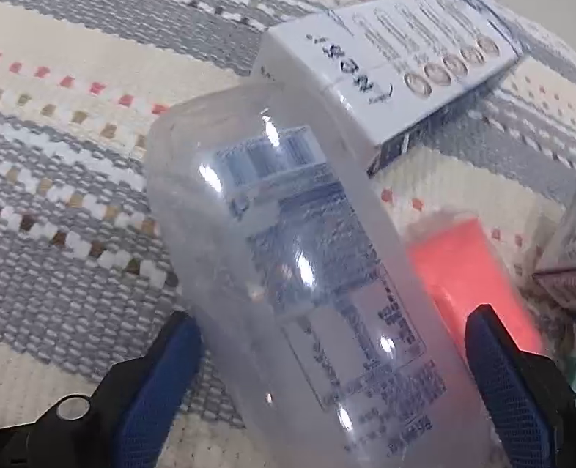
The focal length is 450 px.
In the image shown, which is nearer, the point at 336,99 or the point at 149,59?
the point at 336,99

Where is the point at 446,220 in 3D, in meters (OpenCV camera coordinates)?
(0.062, -0.005, 0.171)

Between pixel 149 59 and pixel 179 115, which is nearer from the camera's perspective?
pixel 179 115

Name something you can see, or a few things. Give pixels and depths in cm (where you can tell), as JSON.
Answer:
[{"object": "pink bottle", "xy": [459, 267], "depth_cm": 13.5}, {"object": "white carton", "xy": [393, 77], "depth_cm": 13.8}, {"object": "clear bottle", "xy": [313, 304]}]

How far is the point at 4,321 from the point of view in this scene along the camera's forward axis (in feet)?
0.363

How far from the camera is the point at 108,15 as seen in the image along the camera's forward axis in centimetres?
16.4

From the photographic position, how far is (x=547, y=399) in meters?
0.074

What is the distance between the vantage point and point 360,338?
98mm

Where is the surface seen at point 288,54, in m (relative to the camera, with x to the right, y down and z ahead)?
(-0.001, -0.053, 0.127)

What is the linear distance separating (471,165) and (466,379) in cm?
11.2

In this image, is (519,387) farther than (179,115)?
No

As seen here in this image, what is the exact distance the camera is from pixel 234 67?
0.562 ft

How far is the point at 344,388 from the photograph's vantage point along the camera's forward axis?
0.094m

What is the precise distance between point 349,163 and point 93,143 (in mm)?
86

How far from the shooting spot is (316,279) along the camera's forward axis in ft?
0.329

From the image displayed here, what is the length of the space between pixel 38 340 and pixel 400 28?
0.160 meters

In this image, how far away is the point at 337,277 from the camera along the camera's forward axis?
10.2cm
